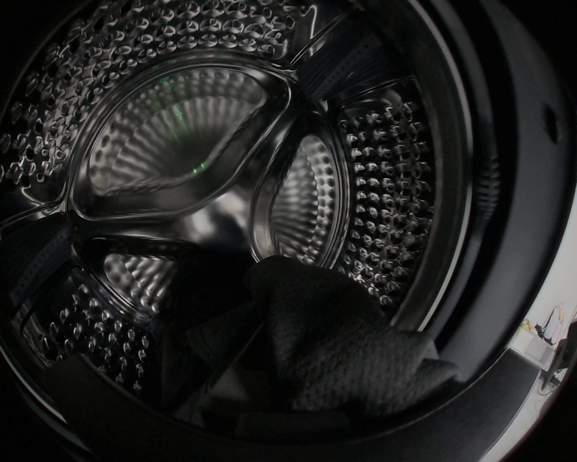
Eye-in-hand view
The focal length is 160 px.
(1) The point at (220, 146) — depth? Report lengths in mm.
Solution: 173mm
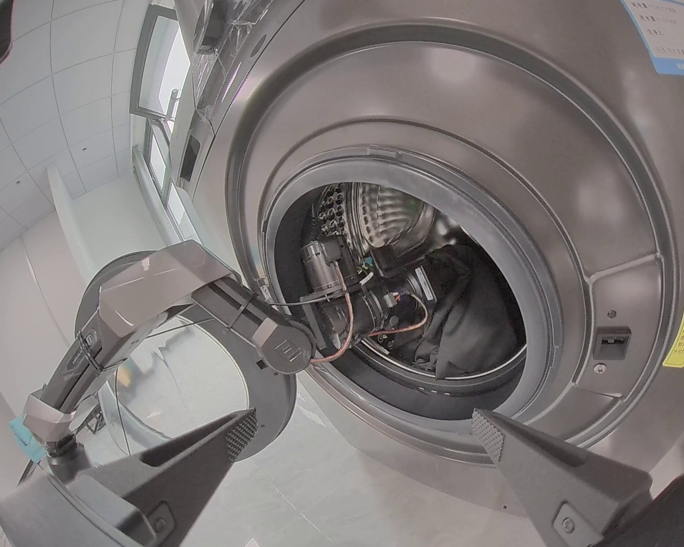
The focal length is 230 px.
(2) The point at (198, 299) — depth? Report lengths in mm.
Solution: 203mm
